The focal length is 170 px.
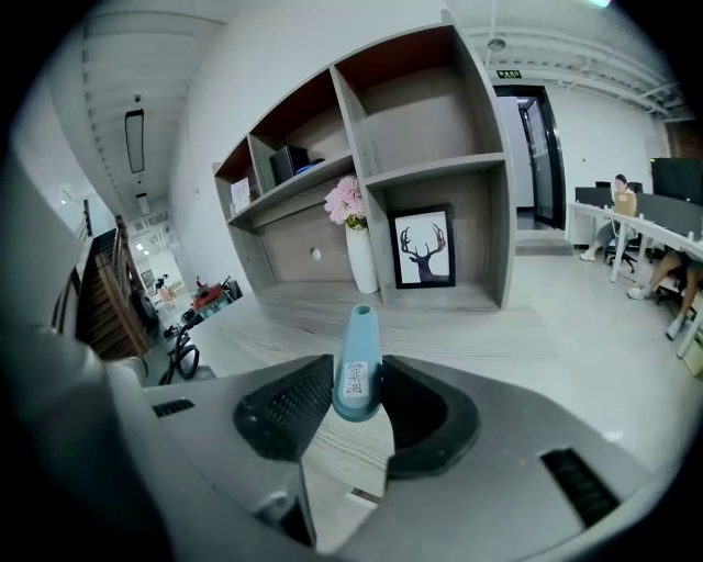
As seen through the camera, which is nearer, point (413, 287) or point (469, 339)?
point (469, 339)

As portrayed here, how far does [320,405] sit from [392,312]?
0.29 m

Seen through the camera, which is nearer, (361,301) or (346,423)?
(346,423)

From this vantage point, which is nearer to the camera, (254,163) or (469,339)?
(469,339)

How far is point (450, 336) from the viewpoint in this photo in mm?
251

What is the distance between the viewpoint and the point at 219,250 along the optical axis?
1226 millimetres

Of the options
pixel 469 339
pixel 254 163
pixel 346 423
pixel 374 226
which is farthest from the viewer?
pixel 254 163

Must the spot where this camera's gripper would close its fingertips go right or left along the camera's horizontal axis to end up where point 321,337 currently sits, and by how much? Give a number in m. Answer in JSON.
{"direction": "left", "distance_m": 0.065}

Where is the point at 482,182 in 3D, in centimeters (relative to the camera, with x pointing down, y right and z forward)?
(-21.0, 28.6, 28.4)

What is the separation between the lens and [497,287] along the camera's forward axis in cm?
28.8

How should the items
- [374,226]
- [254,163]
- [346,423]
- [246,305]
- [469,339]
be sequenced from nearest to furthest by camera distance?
1. [346,423]
2. [469,339]
3. [374,226]
4. [254,163]
5. [246,305]

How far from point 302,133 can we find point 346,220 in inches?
14.27

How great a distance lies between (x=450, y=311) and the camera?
309 millimetres

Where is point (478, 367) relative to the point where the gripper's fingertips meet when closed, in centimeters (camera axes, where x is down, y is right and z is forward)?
(7.7, 18.2, 7.7)

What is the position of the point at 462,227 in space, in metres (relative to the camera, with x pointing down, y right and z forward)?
(-0.117, 0.262, 0.349)

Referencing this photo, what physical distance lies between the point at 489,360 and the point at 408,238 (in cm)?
31.4

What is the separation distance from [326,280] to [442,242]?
16.97 inches

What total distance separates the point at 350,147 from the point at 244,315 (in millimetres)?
592

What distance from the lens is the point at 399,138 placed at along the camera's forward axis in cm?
31.9

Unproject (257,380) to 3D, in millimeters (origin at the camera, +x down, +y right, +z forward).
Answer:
(50, -46, 64)

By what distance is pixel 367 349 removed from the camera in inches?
4.64

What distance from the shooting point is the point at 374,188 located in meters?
0.33

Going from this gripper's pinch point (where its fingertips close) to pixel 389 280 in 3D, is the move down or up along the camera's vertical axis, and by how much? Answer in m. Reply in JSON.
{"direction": "up", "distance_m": 0.042}

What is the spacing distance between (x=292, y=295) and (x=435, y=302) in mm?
468

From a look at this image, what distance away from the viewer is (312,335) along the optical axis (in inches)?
13.57

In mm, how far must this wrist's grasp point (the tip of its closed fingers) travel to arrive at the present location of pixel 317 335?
257

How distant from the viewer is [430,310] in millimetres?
331
